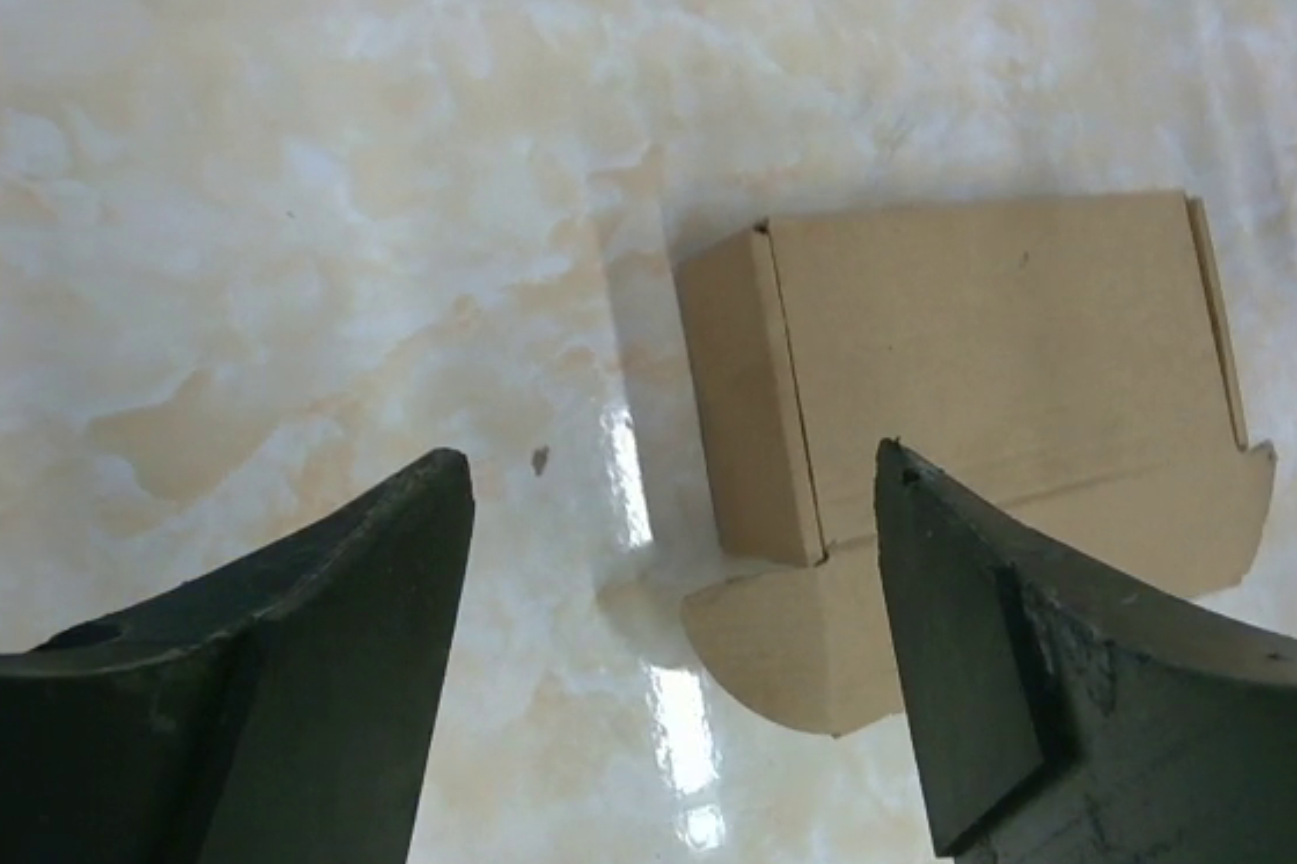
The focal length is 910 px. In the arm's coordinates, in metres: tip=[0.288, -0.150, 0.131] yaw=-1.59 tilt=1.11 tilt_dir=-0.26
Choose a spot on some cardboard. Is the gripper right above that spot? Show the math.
Cardboard: pixel (1038, 341)
Going straight down, the gripper lands at: (496, 491)
Gap right in the image ≈ 0.152 m
Gap up in the image ≈ 0.045 m
Image right, in the arm's axes = (cos(yaw), sin(yaw)) = (cos(-1.59), sin(-1.59)) = (-0.019, -1.000)
Image up, in the arm's axes = (-sin(yaw), cos(yaw)) = (1.000, -0.019)
Move = gap right · image right + gap up · image up = 0.152 · (-0.019, -1.000) + 0.045 · (1.000, -0.019) = (0.042, -0.153) m
Target = tip + move = (0.288, -0.150) + (0.042, -0.153) = (0.330, -0.303) m
Distance to move = √(0.042² + (-0.153)²) = 0.159 m
Lined up (within 0.02 m)? 0.159 ≥ 0.02, so no
